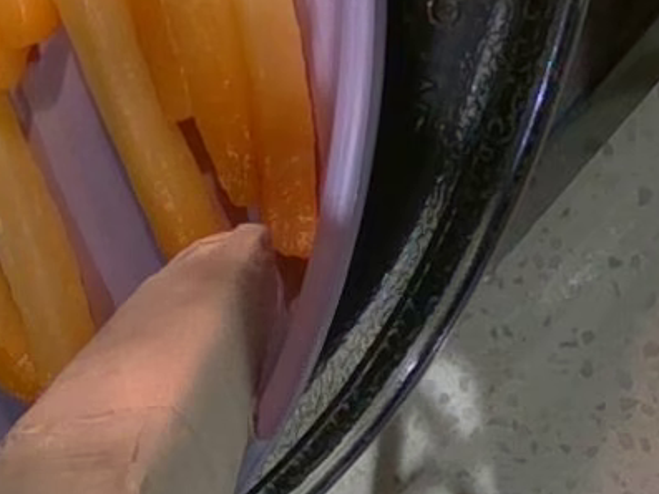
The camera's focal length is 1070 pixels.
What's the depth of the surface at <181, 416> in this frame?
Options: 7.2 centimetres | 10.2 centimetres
10.2 centimetres
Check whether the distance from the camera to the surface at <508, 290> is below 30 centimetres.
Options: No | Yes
Yes
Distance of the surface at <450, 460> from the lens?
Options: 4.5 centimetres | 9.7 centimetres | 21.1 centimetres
21.1 centimetres
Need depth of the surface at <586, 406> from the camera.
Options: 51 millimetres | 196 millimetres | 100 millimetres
196 millimetres
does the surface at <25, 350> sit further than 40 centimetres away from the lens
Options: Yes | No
No
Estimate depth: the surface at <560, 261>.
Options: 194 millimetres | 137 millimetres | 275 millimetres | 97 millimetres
194 millimetres
